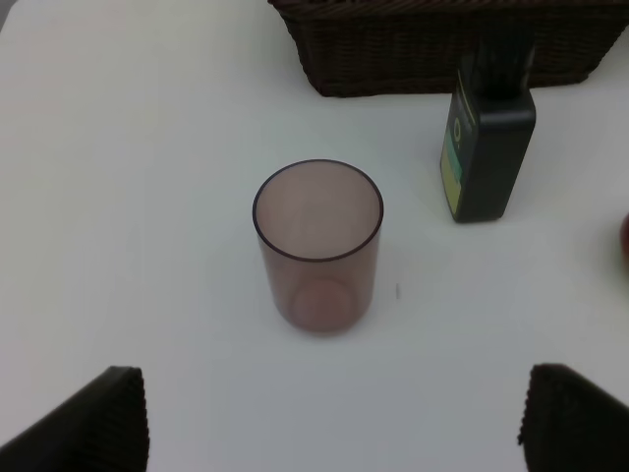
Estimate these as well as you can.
Query: Give a pixel on a dark basket, and its distance along the optical axis in cm.
Result: [442, 49], 48.1 centimetres
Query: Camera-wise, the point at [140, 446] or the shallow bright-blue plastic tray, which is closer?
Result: not found
Query: From the camera, how far is the cup?
Result: about 37.3 centimetres
Query: Could you tell me how far apart the point at [574, 353] and the dark green bottle at [489, 147] really are?
Result: about 14.3 centimetres
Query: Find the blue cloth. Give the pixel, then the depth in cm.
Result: not in view
Query: Quick one: depth of the point at [190, 200]?
Result: about 44.9 centimetres
